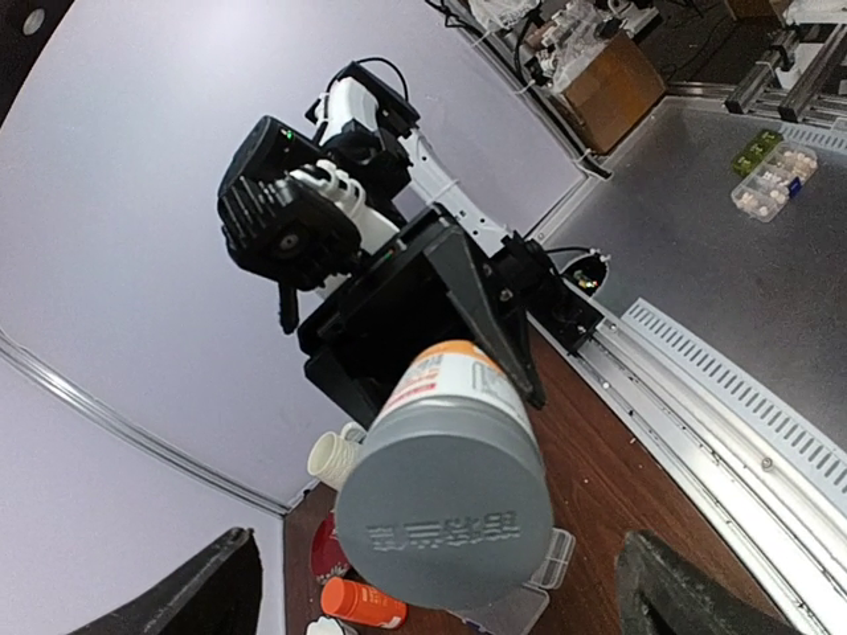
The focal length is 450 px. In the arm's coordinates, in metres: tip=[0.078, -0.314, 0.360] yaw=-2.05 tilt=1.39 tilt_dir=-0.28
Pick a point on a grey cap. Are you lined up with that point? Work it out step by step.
Grey cap: pixel (445, 516)
Spot straight below the gripper: (440, 562)
Error right in the picture ≈ 0.007 m
Error up in the picture ≈ 0.007 m
Picture right, in the arm's axes = (cos(yaw), sin(yaw)) = (cos(-2.05), sin(-2.05)) = (-0.461, -0.887)
Picture up, in the arm's axes = (-sin(yaw), cos(yaw)) = (0.887, -0.461)
Move = error right * picture right + error up * picture up = 0.007 * (-0.461, -0.887) + 0.007 * (0.887, -0.461) = (0.003, -0.009) m
Target = tip + move = (0.078, -0.314) + (0.003, -0.009) = (0.081, -0.323) m
Distance to move = sqrt(0.003^2 + (-0.009)^2) = 0.009 m
Lined up (within 0.02 m)? 0.009 < 0.02, so yes
